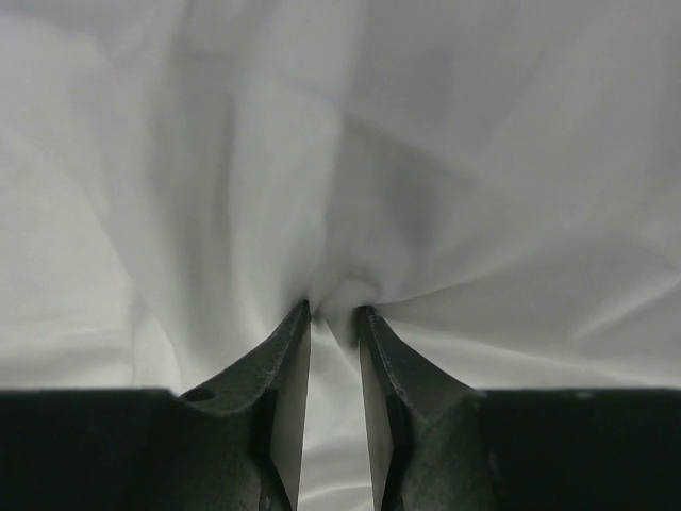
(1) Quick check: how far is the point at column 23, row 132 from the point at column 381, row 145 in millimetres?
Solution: ~103 millimeters
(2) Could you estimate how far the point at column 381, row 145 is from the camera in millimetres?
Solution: ~115 millimeters
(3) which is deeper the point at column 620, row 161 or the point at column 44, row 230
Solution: the point at column 44, row 230
